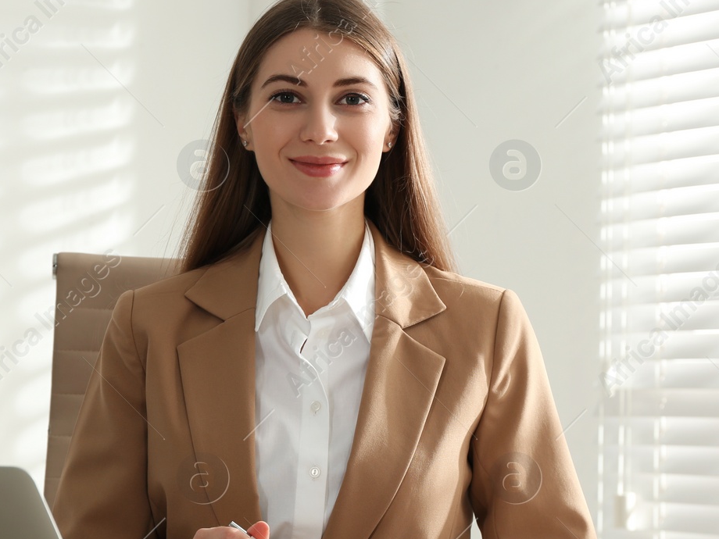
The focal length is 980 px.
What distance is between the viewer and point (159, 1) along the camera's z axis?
285 cm

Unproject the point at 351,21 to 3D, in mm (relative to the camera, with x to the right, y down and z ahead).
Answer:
(-12, -375, 1507)

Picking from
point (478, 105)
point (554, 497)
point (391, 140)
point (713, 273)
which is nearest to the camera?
point (554, 497)

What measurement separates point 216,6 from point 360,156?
1748 mm

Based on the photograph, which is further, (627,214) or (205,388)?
(627,214)

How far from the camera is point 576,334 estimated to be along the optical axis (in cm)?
249

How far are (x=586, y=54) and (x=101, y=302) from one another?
145 cm

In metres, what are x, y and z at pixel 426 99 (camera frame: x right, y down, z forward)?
(0.19, -0.48, 2.83)

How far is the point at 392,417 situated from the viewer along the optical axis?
1.35m

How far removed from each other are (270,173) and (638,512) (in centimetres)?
140

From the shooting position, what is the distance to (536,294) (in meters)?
2.56

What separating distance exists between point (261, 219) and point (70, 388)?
442 mm

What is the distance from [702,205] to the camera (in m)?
2.28

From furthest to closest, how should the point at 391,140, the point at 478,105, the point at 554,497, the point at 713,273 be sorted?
1. the point at 478,105
2. the point at 713,273
3. the point at 391,140
4. the point at 554,497

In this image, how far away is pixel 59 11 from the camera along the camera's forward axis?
2.57 metres

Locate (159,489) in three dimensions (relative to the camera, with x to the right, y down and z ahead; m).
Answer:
(-0.28, 0.31, 1.36)

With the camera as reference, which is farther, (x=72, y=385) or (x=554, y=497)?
(x=72, y=385)

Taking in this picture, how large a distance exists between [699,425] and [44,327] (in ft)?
5.31

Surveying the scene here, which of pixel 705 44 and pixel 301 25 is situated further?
pixel 705 44

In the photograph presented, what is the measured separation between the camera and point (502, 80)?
265cm

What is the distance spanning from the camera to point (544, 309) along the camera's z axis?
8.35 feet

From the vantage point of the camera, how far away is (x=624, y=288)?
2409mm

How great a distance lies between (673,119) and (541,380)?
3.79 ft
